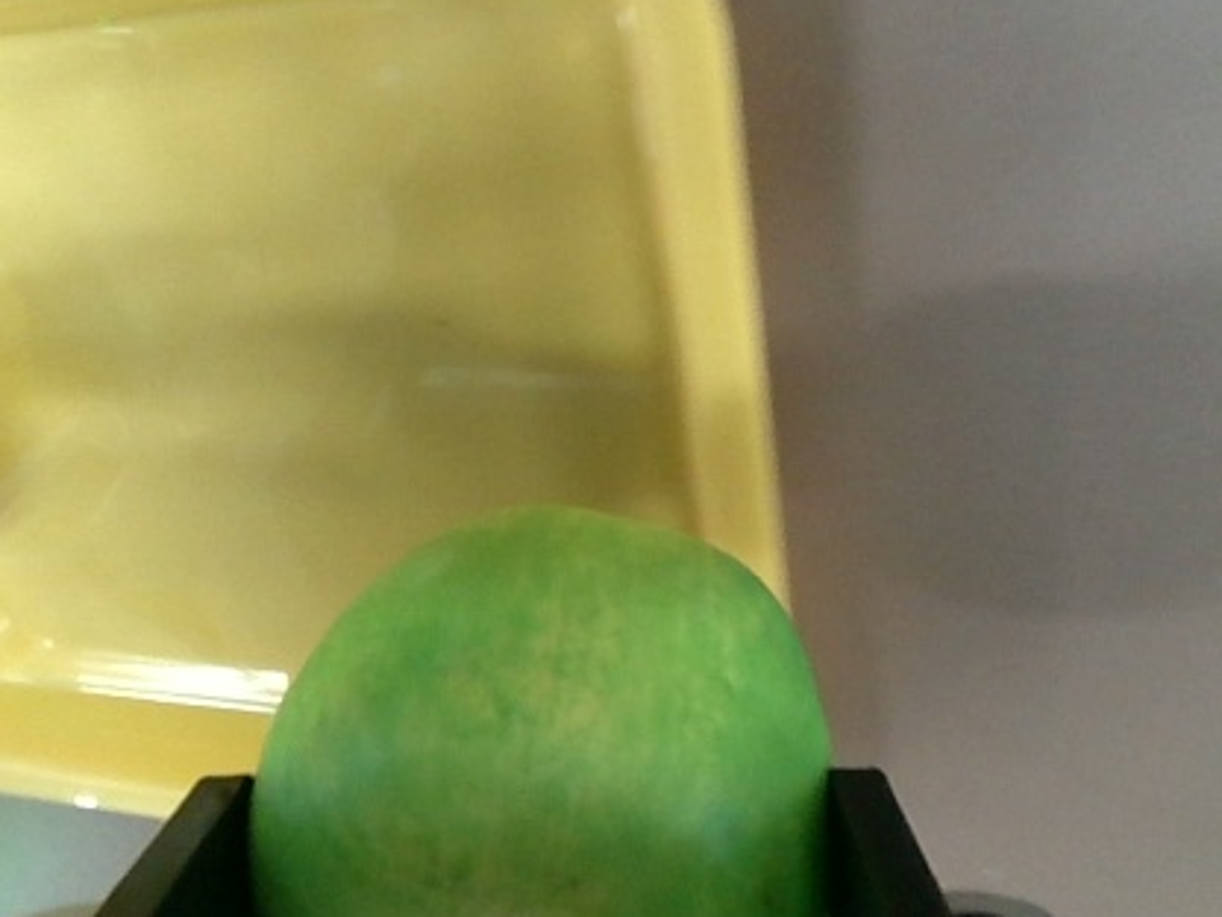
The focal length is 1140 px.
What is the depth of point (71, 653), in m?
0.382
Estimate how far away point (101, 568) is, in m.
0.352
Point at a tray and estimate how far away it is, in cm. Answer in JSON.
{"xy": [289, 227], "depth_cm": 26.6}
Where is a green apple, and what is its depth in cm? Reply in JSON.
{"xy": [541, 786], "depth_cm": 12.3}
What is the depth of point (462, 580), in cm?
14.3
